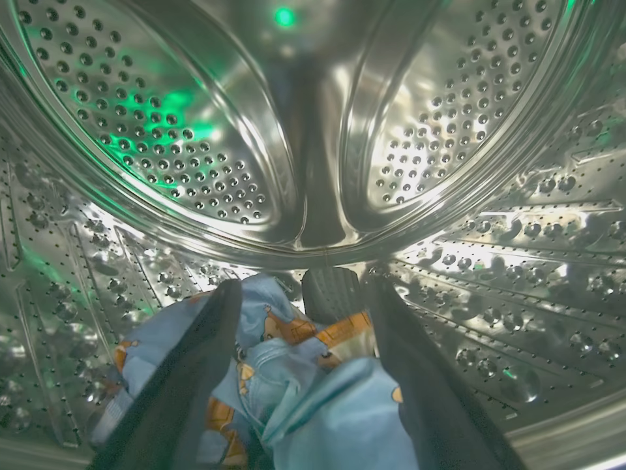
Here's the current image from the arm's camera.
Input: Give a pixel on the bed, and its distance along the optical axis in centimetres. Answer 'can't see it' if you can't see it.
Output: can't see it
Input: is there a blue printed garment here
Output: Yes.
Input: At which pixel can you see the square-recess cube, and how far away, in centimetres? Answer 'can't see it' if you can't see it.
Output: can't see it
